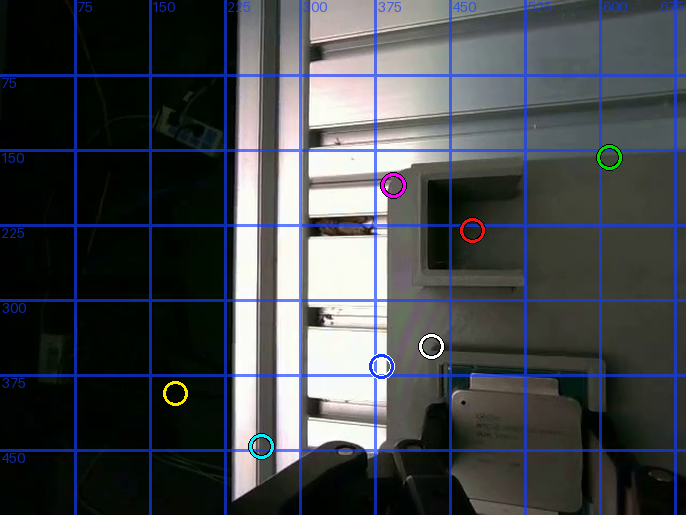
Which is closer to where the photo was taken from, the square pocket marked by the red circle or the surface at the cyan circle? the square pocket marked by the red circle
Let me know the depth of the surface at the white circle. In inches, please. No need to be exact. about 6 inches
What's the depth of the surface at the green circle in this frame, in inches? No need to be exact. about 5 inches
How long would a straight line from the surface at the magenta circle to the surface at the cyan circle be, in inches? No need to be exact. about 5 inches
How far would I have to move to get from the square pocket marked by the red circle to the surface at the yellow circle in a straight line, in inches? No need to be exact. about 47 inches
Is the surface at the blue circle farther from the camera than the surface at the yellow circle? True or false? false
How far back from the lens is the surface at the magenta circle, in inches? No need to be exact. about 6 inches
